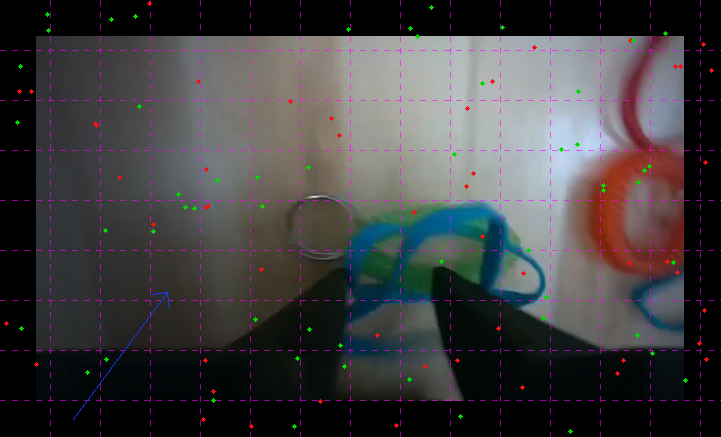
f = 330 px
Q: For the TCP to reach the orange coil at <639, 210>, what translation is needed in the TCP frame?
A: Right 104 millimeters; up 14 millimeters; forward 31 millimeters.
